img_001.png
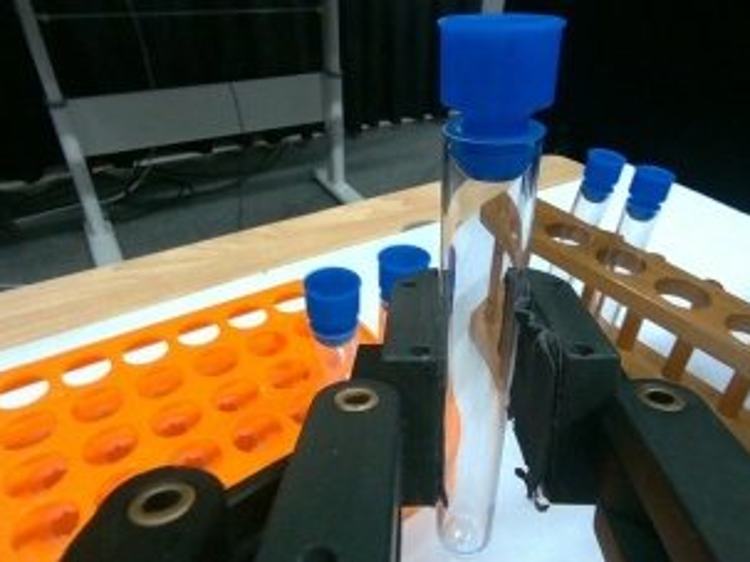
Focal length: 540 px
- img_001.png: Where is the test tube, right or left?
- Right
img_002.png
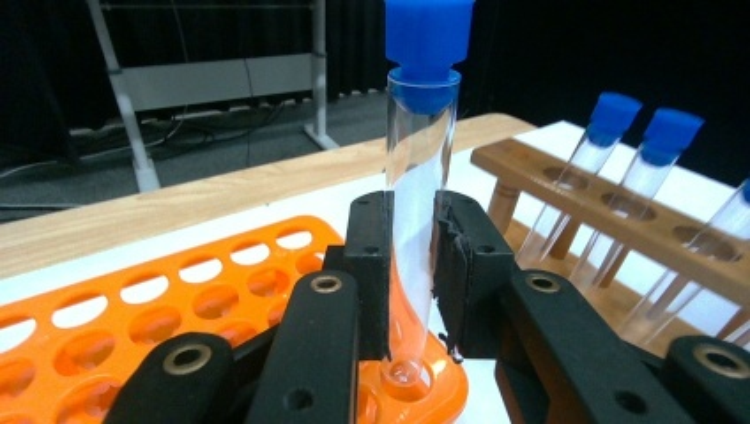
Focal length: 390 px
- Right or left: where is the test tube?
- Right
